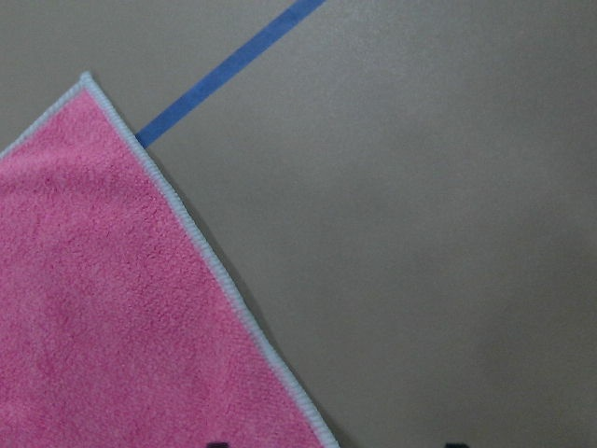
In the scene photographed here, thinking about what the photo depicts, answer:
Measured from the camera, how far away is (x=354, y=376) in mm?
186

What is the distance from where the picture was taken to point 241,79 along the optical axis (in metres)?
0.216

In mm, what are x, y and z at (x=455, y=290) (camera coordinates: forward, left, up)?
(180, -65, -28)

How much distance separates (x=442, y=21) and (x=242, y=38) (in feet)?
0.318

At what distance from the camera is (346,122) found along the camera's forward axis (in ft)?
0.655

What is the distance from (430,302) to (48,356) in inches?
7.63

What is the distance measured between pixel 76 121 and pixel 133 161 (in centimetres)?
4.7

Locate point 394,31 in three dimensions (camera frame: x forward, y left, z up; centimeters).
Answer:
(19.9, -4.4, 8.8)

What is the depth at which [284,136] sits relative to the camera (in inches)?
8.14

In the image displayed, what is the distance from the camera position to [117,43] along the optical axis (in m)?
0.239

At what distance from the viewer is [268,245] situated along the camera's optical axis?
0.665 ft

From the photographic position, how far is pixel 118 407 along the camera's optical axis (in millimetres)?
210

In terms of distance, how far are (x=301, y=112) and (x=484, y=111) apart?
8.1 centimetres

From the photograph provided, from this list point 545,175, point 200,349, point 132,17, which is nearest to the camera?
point 545,175

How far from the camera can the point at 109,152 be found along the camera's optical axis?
0.227 m

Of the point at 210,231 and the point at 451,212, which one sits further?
the point at 210,231

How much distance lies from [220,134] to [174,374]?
11.8cm

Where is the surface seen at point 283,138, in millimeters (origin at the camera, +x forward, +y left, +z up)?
(207, 8, 40)

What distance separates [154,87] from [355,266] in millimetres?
143

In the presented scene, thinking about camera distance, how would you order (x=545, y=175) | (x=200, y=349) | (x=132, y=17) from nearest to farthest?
(x=545, y=175)
(x=200, y=349)
(x=132, y=17)

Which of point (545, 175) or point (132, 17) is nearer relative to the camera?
point (545, 175)

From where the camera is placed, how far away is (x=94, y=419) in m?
0.213

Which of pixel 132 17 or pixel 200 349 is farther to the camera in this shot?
pixel 132 17
